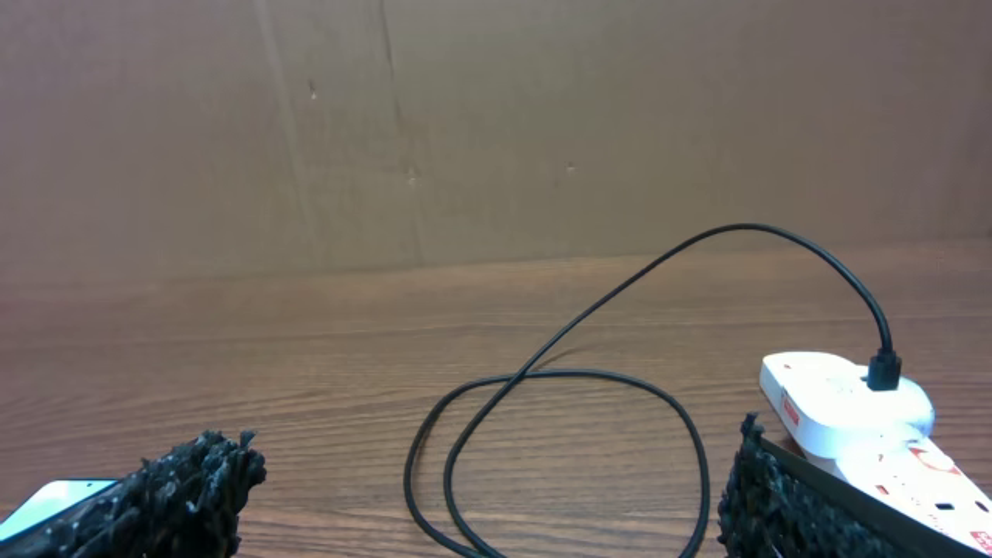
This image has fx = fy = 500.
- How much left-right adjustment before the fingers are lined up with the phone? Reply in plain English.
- Approximately 29.9 cm left.
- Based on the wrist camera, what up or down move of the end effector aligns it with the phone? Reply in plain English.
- I'd say 20.9 cm down.
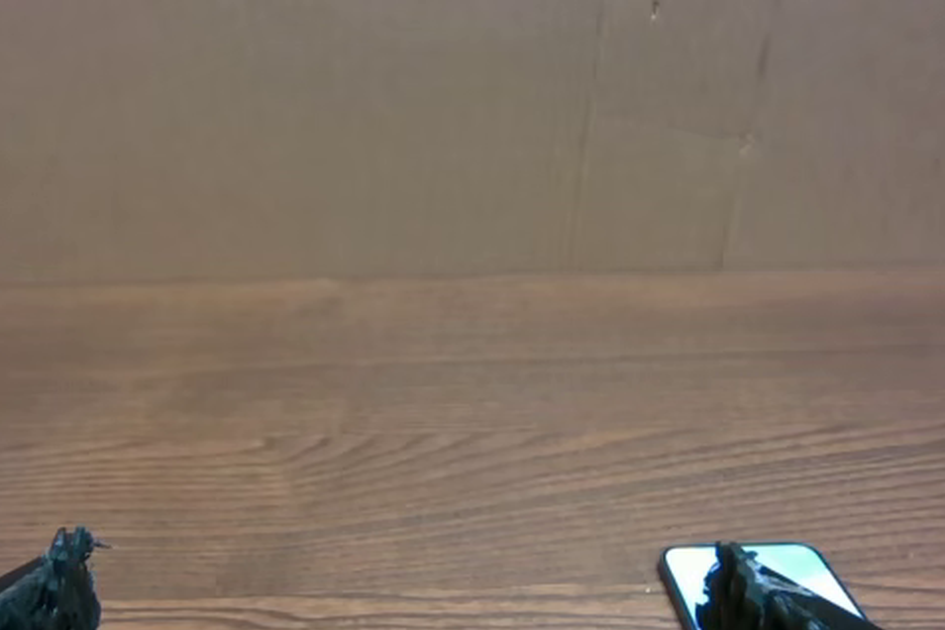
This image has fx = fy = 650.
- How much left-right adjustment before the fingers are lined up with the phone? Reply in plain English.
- Approximately 18.2 cm right.
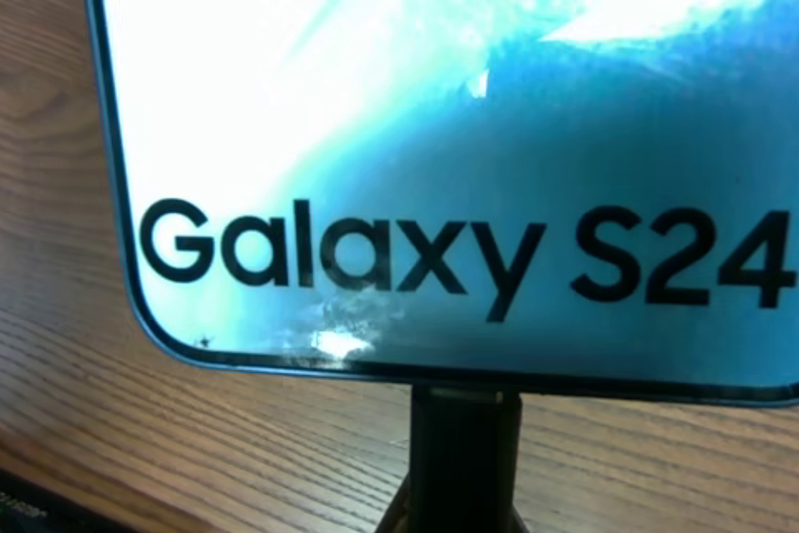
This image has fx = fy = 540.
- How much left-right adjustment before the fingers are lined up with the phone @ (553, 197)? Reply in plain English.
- Approximately 0.9 cm right.
